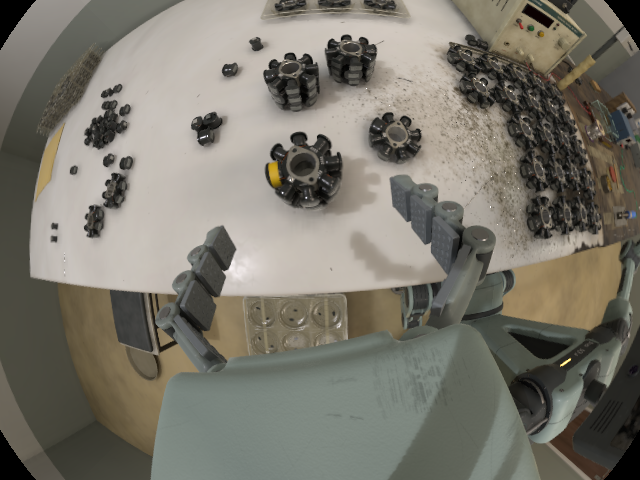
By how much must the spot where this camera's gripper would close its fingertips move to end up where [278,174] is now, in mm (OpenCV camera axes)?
(-37, -54, 88)

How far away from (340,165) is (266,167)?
82mm

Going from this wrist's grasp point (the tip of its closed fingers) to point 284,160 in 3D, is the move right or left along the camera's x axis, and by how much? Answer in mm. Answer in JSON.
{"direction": "left", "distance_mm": 31}

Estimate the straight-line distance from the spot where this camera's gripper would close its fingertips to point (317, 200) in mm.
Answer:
91

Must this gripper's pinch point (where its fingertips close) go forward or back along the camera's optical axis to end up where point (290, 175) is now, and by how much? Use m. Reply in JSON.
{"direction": "forward", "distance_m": 0.086}

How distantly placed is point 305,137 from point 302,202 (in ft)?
0.276

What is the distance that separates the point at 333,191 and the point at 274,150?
84 millimetres

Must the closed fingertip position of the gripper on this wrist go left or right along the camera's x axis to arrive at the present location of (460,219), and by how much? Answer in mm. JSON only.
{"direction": "right", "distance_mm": 74}

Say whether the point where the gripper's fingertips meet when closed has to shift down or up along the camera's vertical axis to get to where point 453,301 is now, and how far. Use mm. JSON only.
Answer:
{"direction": "down", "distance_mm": 36}

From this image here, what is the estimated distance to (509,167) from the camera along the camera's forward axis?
0.312 meters

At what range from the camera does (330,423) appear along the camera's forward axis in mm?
30

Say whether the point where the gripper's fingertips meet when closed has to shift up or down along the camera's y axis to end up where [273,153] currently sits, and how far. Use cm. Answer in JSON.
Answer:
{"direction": "up", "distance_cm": 8.3}

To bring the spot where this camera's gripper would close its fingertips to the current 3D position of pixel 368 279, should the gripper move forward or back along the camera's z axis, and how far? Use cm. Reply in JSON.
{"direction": "forward", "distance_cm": 17.4}

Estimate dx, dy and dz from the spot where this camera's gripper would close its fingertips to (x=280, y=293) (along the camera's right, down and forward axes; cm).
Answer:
(-5.2, 9.9, 18.3)

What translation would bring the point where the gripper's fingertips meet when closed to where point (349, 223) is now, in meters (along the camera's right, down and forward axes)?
(0.052, -0.007, 0.181)

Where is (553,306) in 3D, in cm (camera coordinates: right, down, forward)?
(169.3, 48.2, 93.4)

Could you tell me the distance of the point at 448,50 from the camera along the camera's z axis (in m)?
0.318

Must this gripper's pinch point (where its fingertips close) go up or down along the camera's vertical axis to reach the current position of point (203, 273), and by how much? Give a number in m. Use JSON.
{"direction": "down", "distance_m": 0.036}

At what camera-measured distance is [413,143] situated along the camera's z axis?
1.008 feet

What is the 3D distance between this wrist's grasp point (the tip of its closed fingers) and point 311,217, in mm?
187
